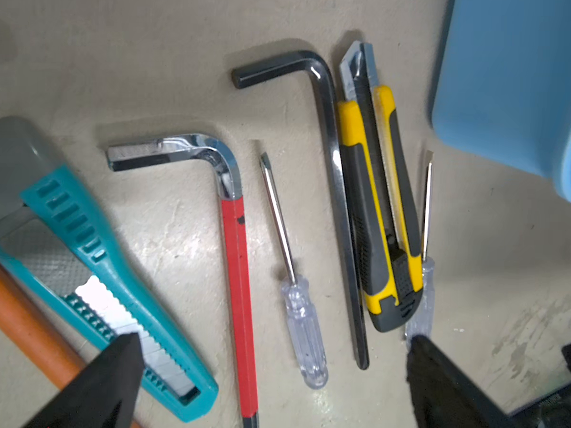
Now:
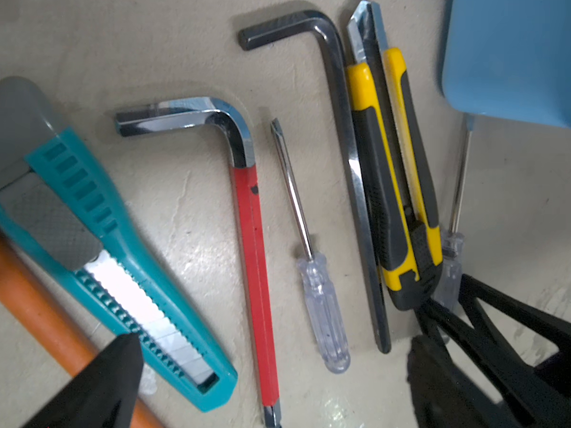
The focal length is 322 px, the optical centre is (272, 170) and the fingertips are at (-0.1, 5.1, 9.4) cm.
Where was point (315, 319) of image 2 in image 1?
[296, 338]
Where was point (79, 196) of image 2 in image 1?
[70, 228]
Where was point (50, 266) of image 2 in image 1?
[41, 291]
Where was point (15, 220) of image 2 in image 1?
[8, 252]
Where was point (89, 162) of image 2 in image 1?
[81, 195]
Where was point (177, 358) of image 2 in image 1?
[160, 373]
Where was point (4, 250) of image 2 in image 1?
out of view
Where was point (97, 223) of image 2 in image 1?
[87, 253]
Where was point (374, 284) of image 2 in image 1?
[355, 306]
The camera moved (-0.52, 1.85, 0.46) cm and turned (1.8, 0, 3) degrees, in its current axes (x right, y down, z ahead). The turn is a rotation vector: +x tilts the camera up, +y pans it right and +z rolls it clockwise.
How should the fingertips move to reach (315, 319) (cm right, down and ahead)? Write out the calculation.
Match in image 1: (296, 338)
Lens distortion: small
Corrected for the turn = (296, 338) rotated by (-1.8, 0, -3) degrees = (306, 350)
Disparity in y = 350 - 319 = 31 px
Pixels from centre = 350 - 170 = 180 px
Depth = (focal length * move down - pixels from centre * move ahead) / disparity = (322 * 1.85 - 180 * 0.46) / 31 = (595.7 - 82.8) / 31 = 512.9 / 31 = 16.5 cm
Right of the camera: about 2.2 cm
Down from the camera: about 7.2 cm
From the fingertips = (right, down, depth) - fingertips = (2.2, 7.2, 16.5) - (-0.1, 5.1, 9.4) = (2.3, 2.1, 7.1) cm
Would closing now pinch that exact spot? no
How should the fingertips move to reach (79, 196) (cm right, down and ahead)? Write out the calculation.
Match in image 1: (70, 228)
Lens distortion: small
Corrected for the turn = (70, 228) rotated by (-1.8, 0, -3) degrees = (72, 249)
Disparity in y = 249 - 196 = 53 px
Pixels from centre = 249 - 170 = 79 px
Depth = (focal length * move down - pixels from centre * move ahead) / disparity = (322 * 1.85 - 79 * 0.46) / 53 = (595.7 - 36.34) / 53 = 559.36 / 53 = 10.6 cm
Right of the camera = (x - centre x) * depth / focal length = (79 - 272) * 10.6 / 322 = -6.4 cm
Down from the camera = (y - centre y) * depth / focal length = (196 - 170) * 10.6 / 322 = 0.9 cm
From the fingertips = (right, down, depth) - fingertips = (-6.4, 0.9, 10.6) - (-0.1, 5.1, 9.4) = (-6.3, -4.2, 1.2) cm
Would closing now pinch that exact spot? no
